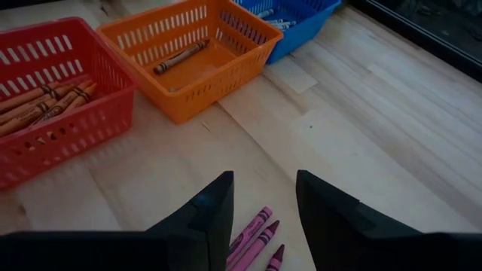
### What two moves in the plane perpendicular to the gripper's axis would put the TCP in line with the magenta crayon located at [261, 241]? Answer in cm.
Right by 0.3 cm; down by 8.5 cm

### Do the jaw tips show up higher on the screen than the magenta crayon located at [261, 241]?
Yes

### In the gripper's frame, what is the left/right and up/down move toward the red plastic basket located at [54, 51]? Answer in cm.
Left by 18.6 cm; up by 5.1 cm

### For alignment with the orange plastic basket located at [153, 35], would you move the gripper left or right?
Left

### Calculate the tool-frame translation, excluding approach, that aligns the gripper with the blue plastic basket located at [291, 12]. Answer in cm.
Right by 6.8 cm; up by 10.6 cm

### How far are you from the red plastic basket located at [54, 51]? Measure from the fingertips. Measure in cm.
Around 23.8 cm

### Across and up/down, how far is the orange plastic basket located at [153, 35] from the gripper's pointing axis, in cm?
Left by 10.9 cm; up by 6.6 cm

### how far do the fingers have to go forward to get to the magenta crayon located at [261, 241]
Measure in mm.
Around 50 mm

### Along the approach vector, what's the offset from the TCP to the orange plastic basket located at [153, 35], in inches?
Around 7.5 in

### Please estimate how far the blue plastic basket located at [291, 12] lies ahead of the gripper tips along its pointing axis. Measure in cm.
Around 35.2 cm

